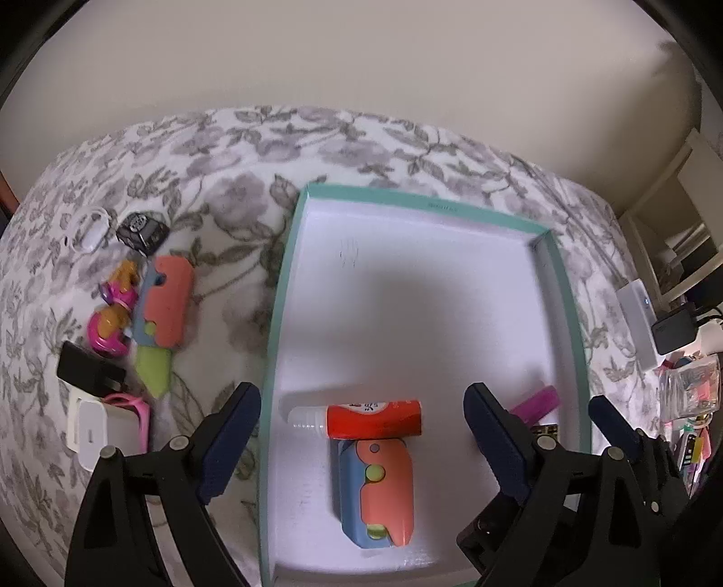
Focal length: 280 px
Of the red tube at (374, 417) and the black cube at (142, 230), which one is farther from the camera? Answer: The black cube.
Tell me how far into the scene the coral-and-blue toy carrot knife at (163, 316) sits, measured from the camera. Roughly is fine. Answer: 16 centimetres.
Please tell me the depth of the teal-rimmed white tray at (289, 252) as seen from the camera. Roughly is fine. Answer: 17 centimetres.
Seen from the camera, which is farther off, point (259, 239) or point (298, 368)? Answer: Point (259, 239).
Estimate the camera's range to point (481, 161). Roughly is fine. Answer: 29 centimetres.
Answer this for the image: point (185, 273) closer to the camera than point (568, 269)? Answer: Yes.
